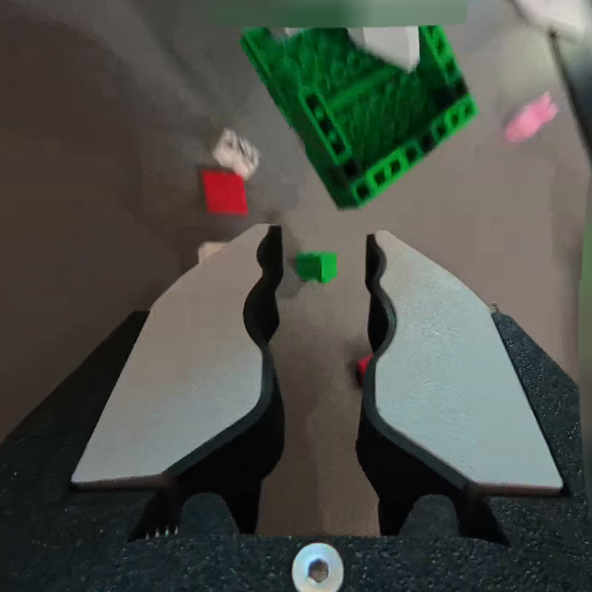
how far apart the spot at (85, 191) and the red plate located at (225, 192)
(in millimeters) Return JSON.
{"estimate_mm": 48}
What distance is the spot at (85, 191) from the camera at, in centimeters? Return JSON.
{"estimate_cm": 14.7}
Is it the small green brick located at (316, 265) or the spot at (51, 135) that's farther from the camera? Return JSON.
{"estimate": "small green brick located at (316, 265)"}
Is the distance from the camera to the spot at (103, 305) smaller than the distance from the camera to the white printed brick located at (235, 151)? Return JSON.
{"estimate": true}
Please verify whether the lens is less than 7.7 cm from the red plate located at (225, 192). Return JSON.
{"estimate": false}
